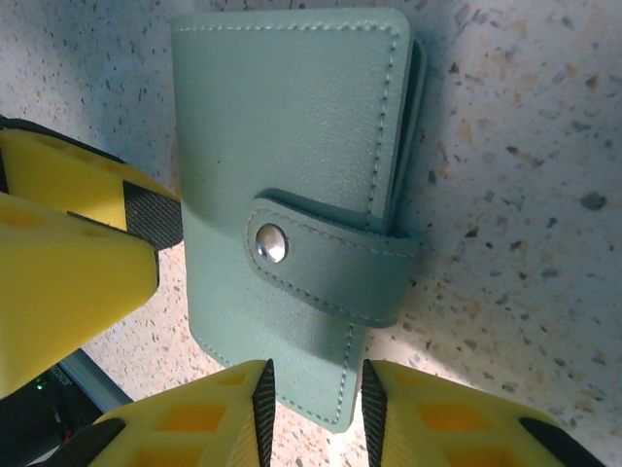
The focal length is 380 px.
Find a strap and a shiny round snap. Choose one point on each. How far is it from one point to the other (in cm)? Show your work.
Strap: pixel (351, 272), depth ≈ 8.5 cm
Shiny round snap: pixel (270, 242), depth ≈ 9.5 cm
Offset in the image plane ≈ 2.0 cm
Depth offset = 9.5 - 8.5 = 1.0 cm
Straight-line distance = √(offset in the image plane² + depth offset²) = √(2.0² + 1.0²) = 2.2 cm
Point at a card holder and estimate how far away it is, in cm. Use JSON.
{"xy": [296, 102], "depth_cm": 8.4}
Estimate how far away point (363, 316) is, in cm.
8.7
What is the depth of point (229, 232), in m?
0.11
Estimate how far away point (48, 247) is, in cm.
7.4
